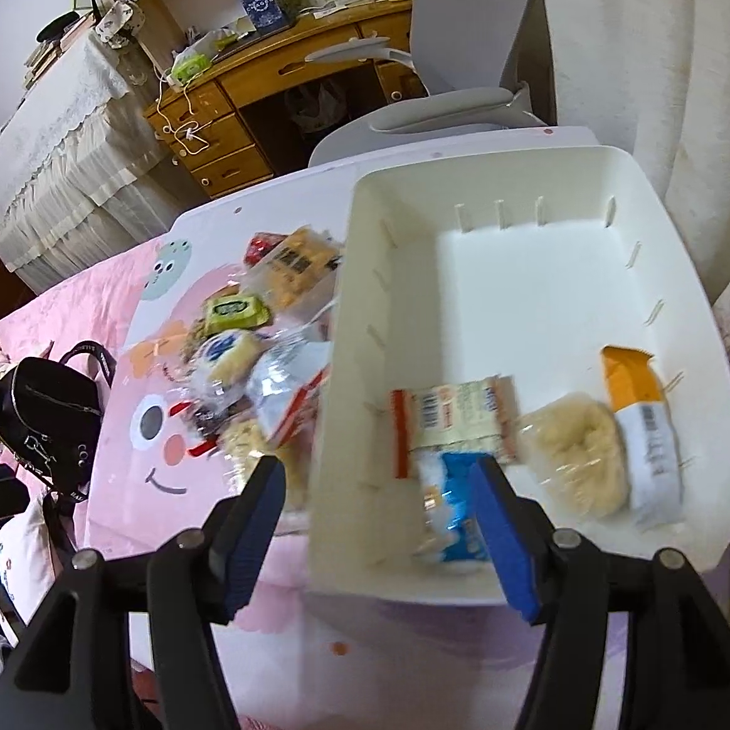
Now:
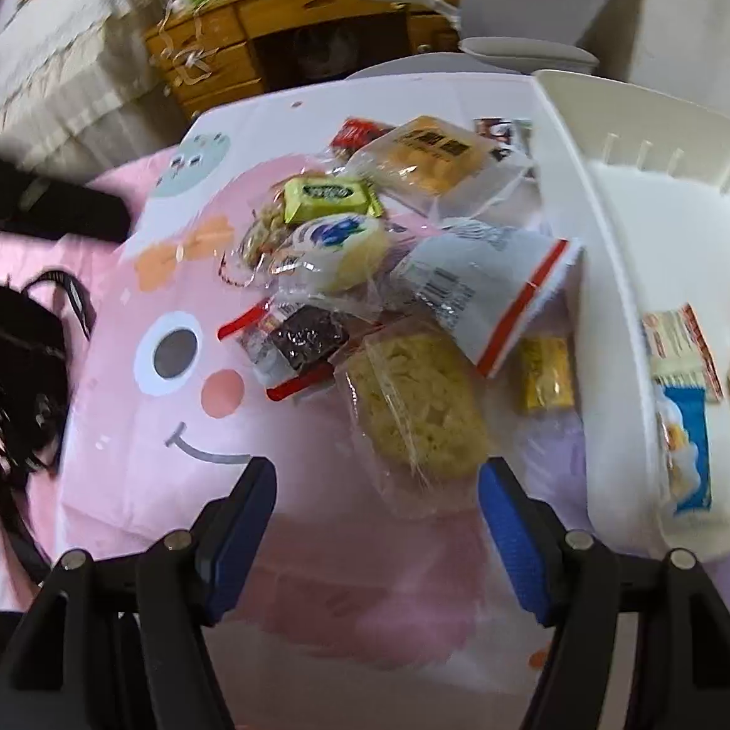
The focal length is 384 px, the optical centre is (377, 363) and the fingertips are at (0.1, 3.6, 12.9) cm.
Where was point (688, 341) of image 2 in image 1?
[482, 410]
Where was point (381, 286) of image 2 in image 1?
[239, 387]
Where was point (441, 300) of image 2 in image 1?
[255, 401]
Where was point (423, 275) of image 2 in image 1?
[252, 381]
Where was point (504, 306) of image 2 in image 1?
[286, 405]
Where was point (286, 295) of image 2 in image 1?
[192, 393]
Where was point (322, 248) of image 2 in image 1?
[207, 362]
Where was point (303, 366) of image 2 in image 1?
[207, 436]
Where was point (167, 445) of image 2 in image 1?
[146, 482]
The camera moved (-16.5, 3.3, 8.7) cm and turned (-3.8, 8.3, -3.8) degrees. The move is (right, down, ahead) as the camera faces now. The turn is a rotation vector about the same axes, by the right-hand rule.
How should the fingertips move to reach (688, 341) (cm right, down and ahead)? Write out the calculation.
Match in image 1: (482, 410)
Lens distortion: too large to triangulate
Estimated depth ≈ 18.6 cm
Right of the camera ≈ 20.0 cm
Down from the camera ≈ -1.4 cm
Offset = (right, down, depth) - fingertips = (20.0, -1.4, 18.6) - (0.1, 3.6, 12.9) = (19.9, -5.0, 5.7) cm
Between the fingers? no
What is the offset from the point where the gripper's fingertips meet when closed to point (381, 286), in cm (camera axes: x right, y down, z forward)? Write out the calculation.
Match in image 1: (239, 387)
Lens distortion: small
Without the rotation = (239, 387) rotated by (3.8, -8.3, 3.8) degrees = (172, 350)
Disparity in x = 172 - 381 = -209 px
Pixels from centre = 172 - 377 = -205 px
Depth = (focal length · move right - pixels from centre · move ahead) / disparity = (384 · (-16.5) - (-205) · 8.7) / (-209) = (-6336 - (-1783.5)) / (-209) = -4552.5 / (-209) = 21.8 cm
Right of the camera = (x - centre x) · depth / focal length = (381 - 377) · 21.8 / 384 = 0.2 cm
Down from the camera = (y - centre y) · depth / focal length = (286 - 363) · 21.8 / 384 = -4.4 cm
Offset = (right, down, depth) - fingertips = (0.2, -4.4, 21.8) - (0.1, 3.6, 12.9) = (0.1, -8.0, 8.9) cm
Between the fingers? no
